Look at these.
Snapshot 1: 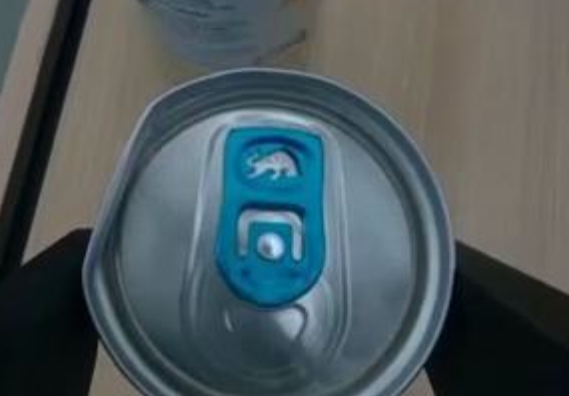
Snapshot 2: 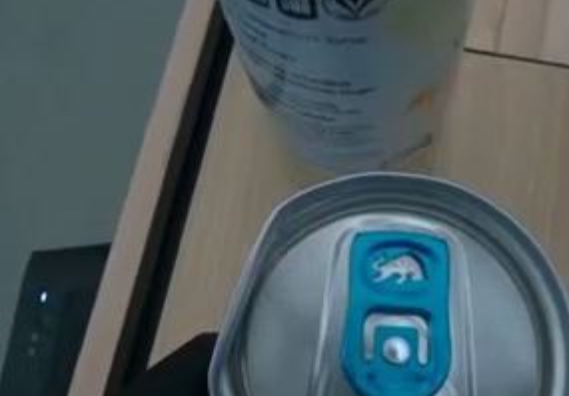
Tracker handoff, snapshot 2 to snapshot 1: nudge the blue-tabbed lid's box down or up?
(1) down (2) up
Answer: (2) up
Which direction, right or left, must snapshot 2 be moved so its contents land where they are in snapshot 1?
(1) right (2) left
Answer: (2) left
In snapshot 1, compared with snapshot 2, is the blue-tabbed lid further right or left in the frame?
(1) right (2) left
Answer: (2) left
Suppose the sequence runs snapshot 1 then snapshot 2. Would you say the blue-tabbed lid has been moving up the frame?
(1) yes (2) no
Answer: (2) no
